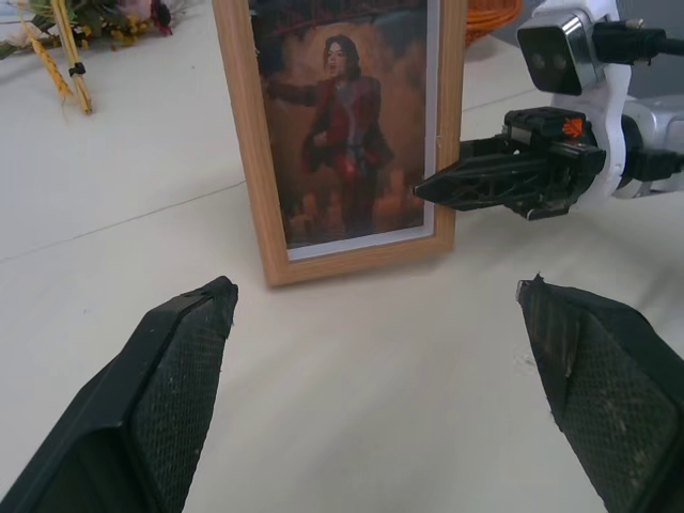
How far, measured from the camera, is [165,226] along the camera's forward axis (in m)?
0.30

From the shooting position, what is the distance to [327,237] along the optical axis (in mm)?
259

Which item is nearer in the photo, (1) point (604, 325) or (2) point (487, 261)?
(1) point (604, 325)

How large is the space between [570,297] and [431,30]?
0.601ft

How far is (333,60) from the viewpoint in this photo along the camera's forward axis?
215 mm

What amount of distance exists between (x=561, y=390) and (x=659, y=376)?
0.02 meters

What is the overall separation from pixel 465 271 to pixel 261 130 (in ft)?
0.51

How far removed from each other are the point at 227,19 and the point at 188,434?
18.8 centimetres

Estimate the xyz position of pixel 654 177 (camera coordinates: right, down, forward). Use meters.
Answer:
(0.175, -0.045, 0.233)

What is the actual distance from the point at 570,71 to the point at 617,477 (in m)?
0.21

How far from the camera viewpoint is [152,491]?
0.205 feet

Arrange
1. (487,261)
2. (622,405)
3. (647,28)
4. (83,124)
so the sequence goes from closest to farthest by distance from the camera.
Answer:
(622,405) → (647,28) → (487,261) → (83,124)

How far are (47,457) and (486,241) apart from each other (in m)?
0.28

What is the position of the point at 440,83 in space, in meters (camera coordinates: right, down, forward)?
(0.054, -0.095, 0.229)

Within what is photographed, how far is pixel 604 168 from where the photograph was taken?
0.23 m

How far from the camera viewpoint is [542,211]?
0.807ft

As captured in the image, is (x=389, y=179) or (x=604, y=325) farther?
(x=389, y=179)

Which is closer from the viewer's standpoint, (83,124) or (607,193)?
(607,193)

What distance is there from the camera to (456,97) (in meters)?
0.23

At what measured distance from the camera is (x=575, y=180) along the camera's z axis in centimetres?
22.7

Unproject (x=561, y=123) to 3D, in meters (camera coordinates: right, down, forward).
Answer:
(0.120, -0.074, 0.229)

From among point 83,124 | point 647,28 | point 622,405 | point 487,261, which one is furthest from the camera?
point 83,124

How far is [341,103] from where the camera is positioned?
22.6 cm
